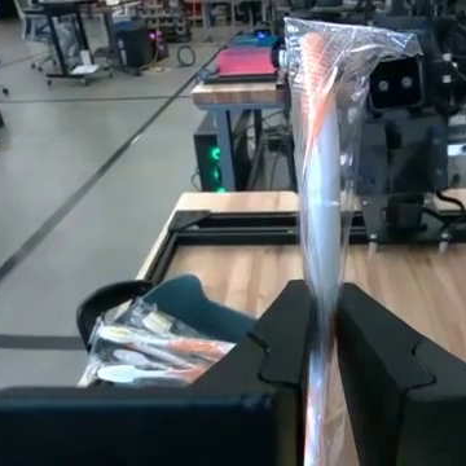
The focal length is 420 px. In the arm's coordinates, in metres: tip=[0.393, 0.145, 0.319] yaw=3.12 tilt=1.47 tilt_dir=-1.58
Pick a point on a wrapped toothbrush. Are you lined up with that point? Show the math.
Wrapped toothbrush: at (320, 194)
Spot straight below the gripper: (323, 309)
Offset right in the image ~ 0.001 m
Offset up in the image ~ 0.001 m
Image right, in the arm's axes = (cos(yaw), sin(yaw)) = (cos(3.12), sin(3.12)) = (-1.000, 0.022)
Image up, in the arm's axes = (-sin(yaw), cos(yaw)) = (-0.022, -1.000)
Move = offset right * image right + offset up * image up = 0.001 * (-1.000, 0.022) + 0.001 * (-0.022, -1.000) = (-0.001, -0.001) m
New position = tip + move = (0.393, 0.145) + (-0.001, -0.001) = (0.392, 0.144) m
Length of the move = sqrt((-0.001)**2 + (-0.001)**2) = 0.001 m
Lined up (within 0.02 m)? 0.001 < 0.02, so yes
